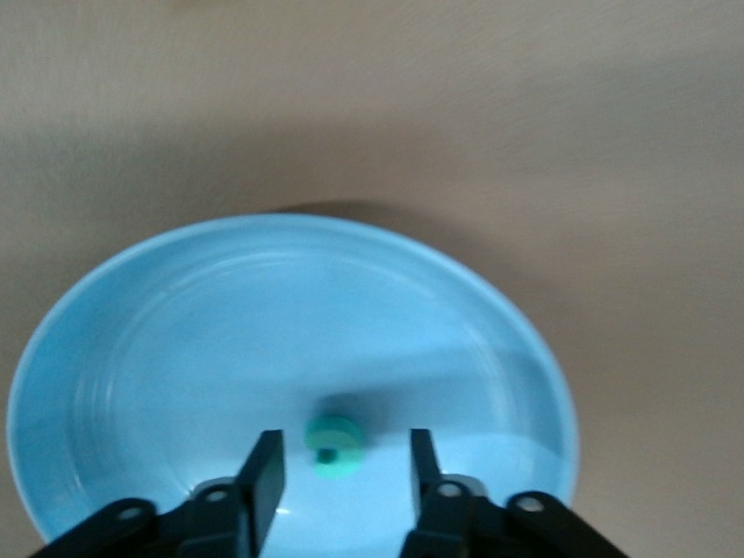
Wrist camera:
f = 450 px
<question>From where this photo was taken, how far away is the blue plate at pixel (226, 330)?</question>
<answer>16.5 centimetres.</answer>
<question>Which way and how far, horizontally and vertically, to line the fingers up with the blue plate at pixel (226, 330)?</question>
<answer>Left 4.5 centimetres / up 4.5 centimetres.</answer>
